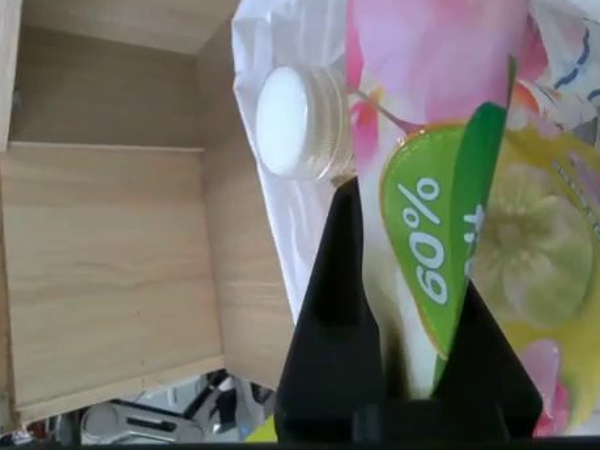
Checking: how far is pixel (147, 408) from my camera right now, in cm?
about 171.8 cm

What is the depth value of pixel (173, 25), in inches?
about 21.3 in

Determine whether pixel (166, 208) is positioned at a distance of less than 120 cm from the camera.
yes

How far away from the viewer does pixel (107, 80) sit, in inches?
about 22.3 in

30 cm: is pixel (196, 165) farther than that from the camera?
yes

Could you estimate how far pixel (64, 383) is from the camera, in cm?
about 53.2 cm

